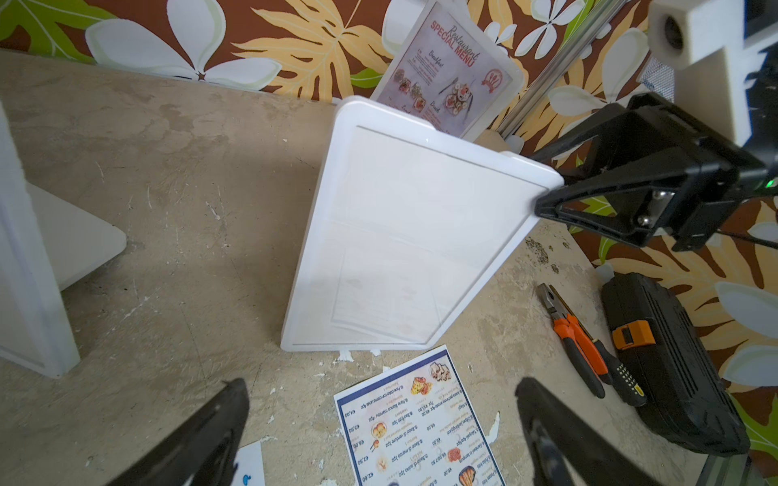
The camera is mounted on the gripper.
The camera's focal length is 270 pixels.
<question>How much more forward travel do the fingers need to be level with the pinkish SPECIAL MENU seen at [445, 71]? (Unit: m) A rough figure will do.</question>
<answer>0.34 m</answer>
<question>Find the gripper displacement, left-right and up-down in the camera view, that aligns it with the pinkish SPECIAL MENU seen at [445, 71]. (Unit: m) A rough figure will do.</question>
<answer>right: 0.08 m; up: 0.11 m</answer>
